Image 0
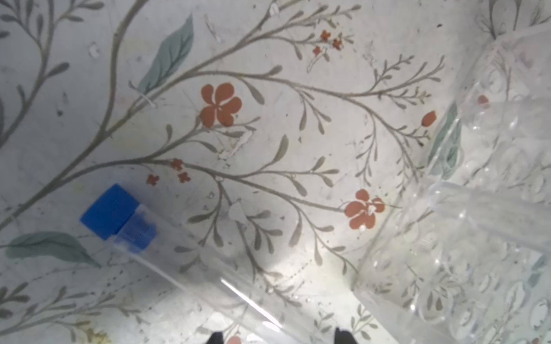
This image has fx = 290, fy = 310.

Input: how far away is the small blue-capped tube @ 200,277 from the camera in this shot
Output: 11.6 cm
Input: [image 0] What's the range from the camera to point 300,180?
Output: 12.2 cm
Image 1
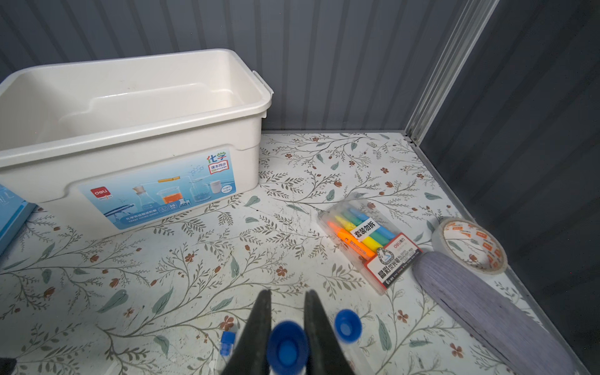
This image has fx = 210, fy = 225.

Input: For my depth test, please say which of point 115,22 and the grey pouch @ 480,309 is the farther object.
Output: Point 115,22
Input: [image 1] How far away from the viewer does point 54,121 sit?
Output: 33.6 cm
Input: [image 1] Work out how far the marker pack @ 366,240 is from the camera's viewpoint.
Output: 32.5 cm
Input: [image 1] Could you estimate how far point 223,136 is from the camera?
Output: 28.5 cm
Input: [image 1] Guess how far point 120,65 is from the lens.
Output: 35.6 cm
